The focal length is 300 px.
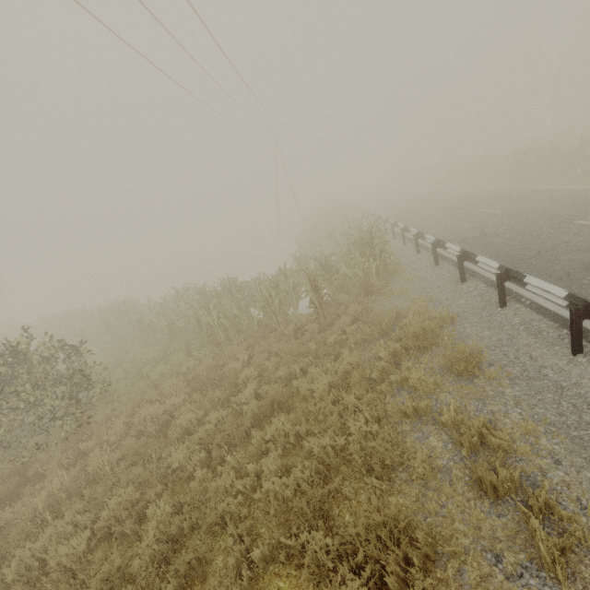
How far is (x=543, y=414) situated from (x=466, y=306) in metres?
3.67

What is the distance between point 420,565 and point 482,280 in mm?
7215

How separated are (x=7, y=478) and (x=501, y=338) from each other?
11.2m

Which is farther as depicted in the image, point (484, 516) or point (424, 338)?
point (424, 338)

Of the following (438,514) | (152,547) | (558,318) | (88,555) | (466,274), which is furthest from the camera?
(466,274)

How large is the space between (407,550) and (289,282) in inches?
357

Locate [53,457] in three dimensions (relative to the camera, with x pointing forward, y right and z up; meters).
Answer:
(6.84, -5.61, -3.77)

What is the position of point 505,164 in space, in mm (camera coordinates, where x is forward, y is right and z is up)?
(23688, 16914, 10474)

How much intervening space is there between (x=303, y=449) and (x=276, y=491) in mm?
866

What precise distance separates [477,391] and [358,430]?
2114 millimetres

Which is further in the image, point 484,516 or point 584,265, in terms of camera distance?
point 584,265

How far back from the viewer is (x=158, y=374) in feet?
30.1

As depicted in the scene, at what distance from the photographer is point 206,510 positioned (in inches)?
159

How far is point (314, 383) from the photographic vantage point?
6473 millimetres

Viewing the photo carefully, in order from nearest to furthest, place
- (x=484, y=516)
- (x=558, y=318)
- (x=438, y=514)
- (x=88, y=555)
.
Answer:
(x=484, y=516) < (x=438, y=514) < (x=88, y=555) < (x=558, y=318)

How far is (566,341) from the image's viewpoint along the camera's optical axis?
5223 mm

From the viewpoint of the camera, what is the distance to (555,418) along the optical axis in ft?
13.3

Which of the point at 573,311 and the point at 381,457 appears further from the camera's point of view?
the point at 573,311

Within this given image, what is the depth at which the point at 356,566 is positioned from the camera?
331cm

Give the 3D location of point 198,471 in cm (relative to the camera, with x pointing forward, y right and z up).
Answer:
(513, -167, -307)

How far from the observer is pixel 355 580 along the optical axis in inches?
123
